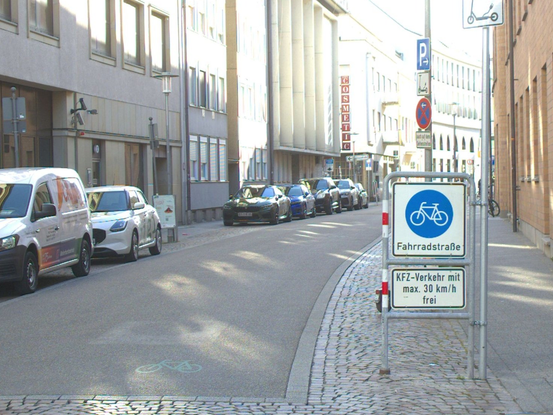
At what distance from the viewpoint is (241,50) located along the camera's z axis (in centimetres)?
5438

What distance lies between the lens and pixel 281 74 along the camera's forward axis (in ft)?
201

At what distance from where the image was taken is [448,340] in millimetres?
12759

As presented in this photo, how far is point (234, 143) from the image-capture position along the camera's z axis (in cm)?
5114

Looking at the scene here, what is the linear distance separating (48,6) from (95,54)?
12.3 feet

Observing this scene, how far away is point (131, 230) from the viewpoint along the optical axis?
24484mm

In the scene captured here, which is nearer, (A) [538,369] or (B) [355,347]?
(A) [538,369]

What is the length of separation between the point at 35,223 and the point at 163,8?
23.7 metres

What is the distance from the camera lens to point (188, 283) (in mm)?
18905

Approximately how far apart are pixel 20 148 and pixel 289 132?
107ft

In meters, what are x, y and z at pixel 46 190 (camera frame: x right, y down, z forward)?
(-3.40, -0.25, 19.14)

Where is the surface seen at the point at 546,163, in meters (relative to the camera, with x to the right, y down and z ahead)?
(5.76, -0.92, 27.59)

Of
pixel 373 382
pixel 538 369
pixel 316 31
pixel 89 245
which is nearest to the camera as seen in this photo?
pixel 373 382

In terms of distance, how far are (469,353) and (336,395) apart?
98.4 inches

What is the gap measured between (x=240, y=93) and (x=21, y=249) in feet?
121

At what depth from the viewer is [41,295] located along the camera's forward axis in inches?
712

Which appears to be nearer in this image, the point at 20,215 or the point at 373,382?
the point at 373,382

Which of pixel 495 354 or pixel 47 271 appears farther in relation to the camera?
pixel 47 271

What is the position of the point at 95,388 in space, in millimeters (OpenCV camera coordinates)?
(-1343, 1335, 9601)

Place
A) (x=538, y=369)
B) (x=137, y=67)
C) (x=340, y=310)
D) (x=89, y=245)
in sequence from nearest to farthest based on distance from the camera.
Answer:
(x=538, y=369), (x=340, y=310), (x=89, y=245), (x=137, y=67)

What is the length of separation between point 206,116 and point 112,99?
35.8 feet

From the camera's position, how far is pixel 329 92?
75.7 meters

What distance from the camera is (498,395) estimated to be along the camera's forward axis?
9.66 meters
